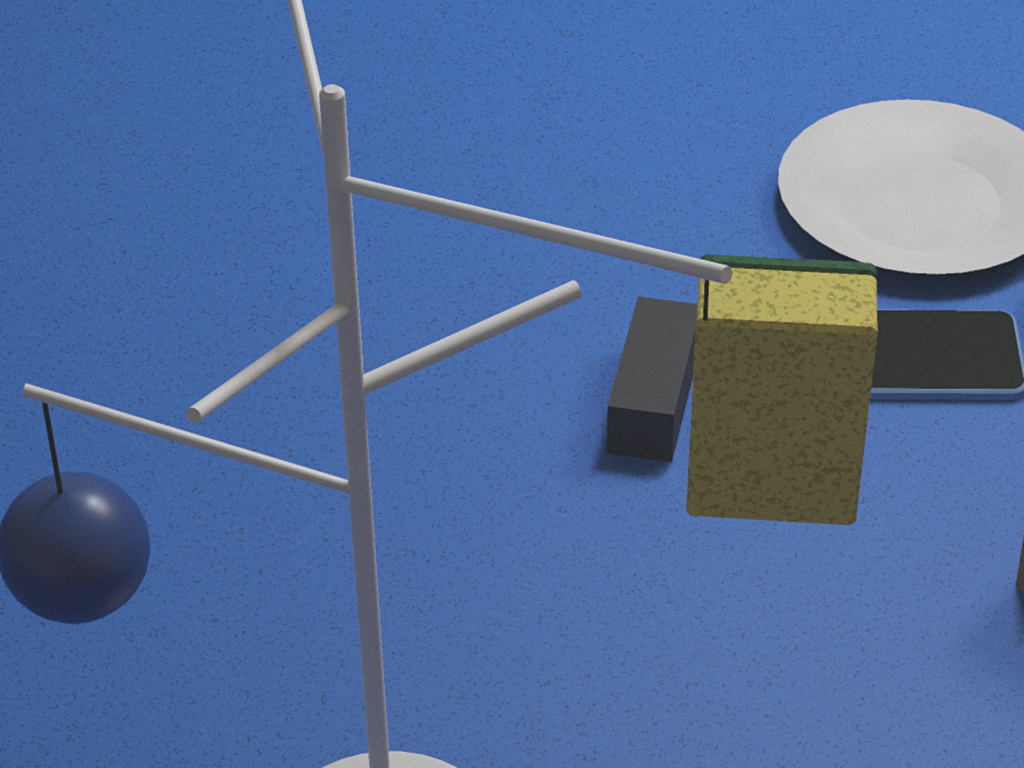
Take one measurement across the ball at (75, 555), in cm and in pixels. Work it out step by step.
Actual span ~ 6.6 cm
Edges: (75, 471), (75, 623)
Apparent span = 623 - 471 = 152 px
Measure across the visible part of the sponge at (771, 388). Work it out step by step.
Actual span ~ 6.1 cm
Edges: (693, 385), (870, 394)
Apparent span = sqrt((870 - 693)**2 + (394 - 385)**2) = 177 px
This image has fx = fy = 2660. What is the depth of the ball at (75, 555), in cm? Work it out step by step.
Depth = focal length * actual span / apparent span = 2660 * 6.6 / 152 = 115.5 cm
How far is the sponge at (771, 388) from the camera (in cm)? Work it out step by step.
Depth = focal length * actual span / apparent span = 2660 * 6.1 / 177 = 91.7 cm
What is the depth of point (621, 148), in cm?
171.4
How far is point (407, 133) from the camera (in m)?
1.730
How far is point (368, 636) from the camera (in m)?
1.177
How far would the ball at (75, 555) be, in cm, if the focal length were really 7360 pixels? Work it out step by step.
Depth = focal length * actual span / apparent span = 7360 * 6.6 / 152 = 319.6 cm
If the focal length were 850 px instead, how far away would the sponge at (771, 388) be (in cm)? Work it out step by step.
Depth = focal length * actual span / apparent span = 850 * 6.1 / 177 = 29.3 cm
